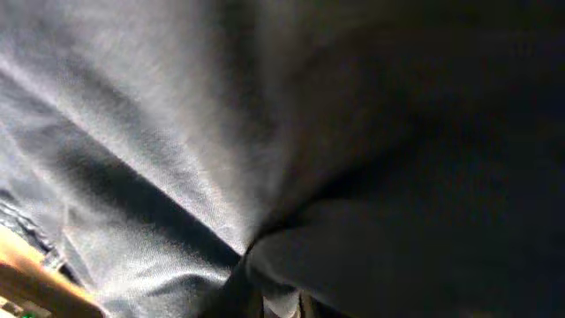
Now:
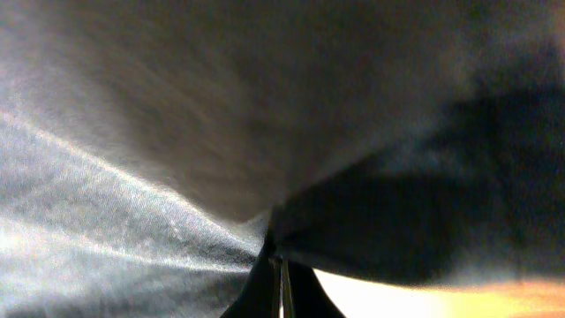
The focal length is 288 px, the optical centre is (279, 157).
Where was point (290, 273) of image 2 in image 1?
on the gripper
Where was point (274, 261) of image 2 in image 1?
on the gripper
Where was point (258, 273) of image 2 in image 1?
on the gripper
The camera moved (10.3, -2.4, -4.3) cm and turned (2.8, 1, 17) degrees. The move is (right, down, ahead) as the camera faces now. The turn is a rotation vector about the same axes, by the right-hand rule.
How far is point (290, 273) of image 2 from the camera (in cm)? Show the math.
Same point in image 1: it moves with the camera, so can't triangulate
Estimated depth ≈ 7.1 cm
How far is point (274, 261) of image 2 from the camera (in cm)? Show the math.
Same point in image 1: it moves with the camera, so can't triangulate
Estimated depth ≈ 7.9 cm
